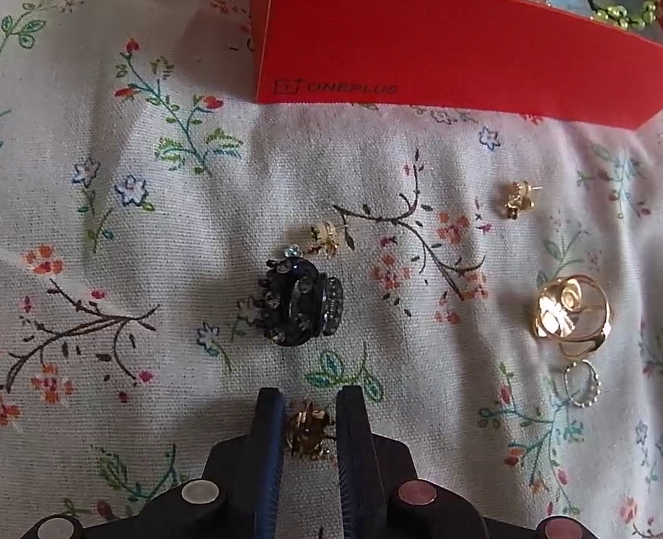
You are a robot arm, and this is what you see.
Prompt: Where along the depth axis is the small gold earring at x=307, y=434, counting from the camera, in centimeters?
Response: 12 centimeters

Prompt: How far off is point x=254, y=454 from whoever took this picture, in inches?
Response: 3 inches

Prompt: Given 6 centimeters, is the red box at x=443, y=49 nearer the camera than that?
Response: no

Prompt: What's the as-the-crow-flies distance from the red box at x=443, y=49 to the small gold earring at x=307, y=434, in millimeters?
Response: 118 millimeters

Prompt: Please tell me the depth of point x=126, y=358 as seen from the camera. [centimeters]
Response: 11 centimeters

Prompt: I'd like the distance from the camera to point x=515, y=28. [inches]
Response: 5 inches

